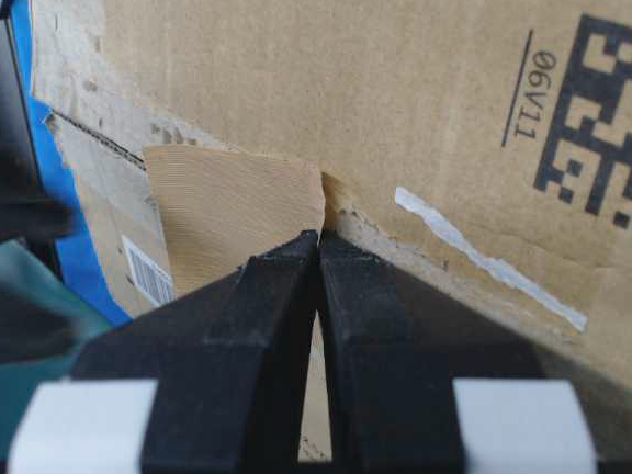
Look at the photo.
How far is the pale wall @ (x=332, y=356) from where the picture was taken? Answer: This photo doesn't show any pale wall.
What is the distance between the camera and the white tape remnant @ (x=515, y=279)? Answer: 9.5 centimetres
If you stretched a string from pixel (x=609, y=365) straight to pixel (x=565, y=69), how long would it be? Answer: 3.7 centimetres
